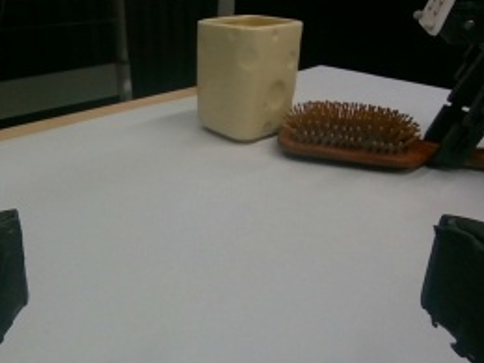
### Sweeping the hairbrush farther from the cup: fingers go on which side of the hairbrush, right or left, in the camera view? Return JSON.
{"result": "left"}

### Calling sorted(objects, key=lambda o: o.y) on pixel coordinates with y pointing down, which is first, the hairbrush or the cup? Return JSON.
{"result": "the cup"}

### Were this image turned on its side counterclockwise, would the cup be shown below or above the hairbrush? Return JSON.
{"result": "below"}

### If this image loads line by line from the bottom up, which of the cup or the hairbrush appears on screen first? Return JSON.
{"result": "the hairbrush"}

